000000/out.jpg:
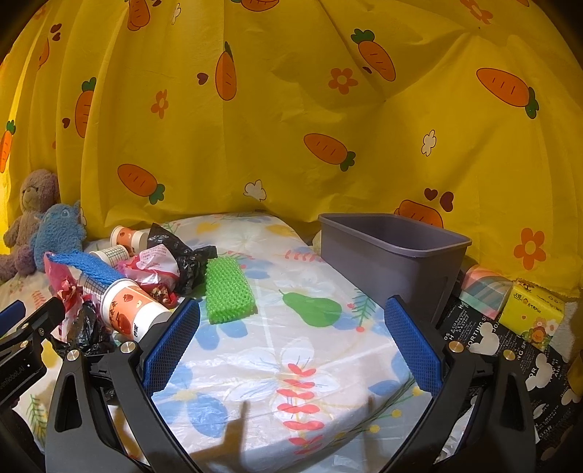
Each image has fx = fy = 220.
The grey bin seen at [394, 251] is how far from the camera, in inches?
9.7 in
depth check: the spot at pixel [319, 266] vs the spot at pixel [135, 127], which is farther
the spot at pixel [135, 127]
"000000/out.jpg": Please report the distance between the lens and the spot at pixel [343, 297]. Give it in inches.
11.9 in
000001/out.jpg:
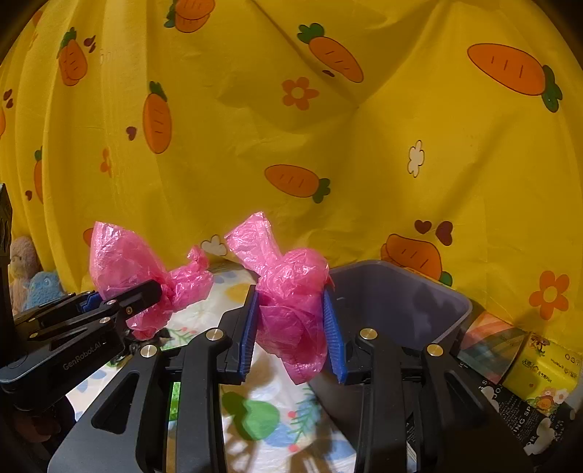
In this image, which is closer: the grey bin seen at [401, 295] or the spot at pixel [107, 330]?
the spot at pixel [107, 330]
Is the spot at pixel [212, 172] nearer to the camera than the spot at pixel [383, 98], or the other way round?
the spot at pixel [383, 98]
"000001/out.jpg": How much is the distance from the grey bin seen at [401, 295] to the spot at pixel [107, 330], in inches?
15.9 in
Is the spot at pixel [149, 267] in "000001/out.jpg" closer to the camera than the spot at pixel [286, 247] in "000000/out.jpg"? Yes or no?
yes
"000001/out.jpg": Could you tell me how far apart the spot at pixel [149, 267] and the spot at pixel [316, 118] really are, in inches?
19.2 in
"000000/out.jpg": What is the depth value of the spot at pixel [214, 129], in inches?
18.0 in
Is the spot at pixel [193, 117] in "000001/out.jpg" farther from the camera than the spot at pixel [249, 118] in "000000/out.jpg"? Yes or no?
no
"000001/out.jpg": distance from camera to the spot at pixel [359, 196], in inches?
21.8 in
